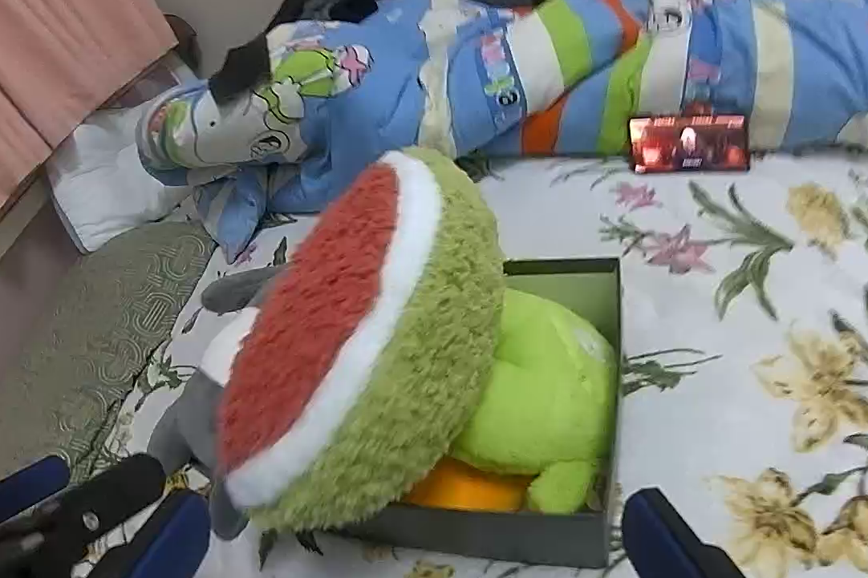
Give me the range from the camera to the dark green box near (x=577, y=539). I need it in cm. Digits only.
26.1
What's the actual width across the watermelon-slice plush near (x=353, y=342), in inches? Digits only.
4.6
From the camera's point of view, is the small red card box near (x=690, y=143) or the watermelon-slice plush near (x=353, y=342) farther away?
small red card box
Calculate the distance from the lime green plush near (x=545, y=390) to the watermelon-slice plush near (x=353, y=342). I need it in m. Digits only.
0.132
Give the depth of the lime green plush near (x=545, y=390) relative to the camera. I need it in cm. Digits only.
28.8
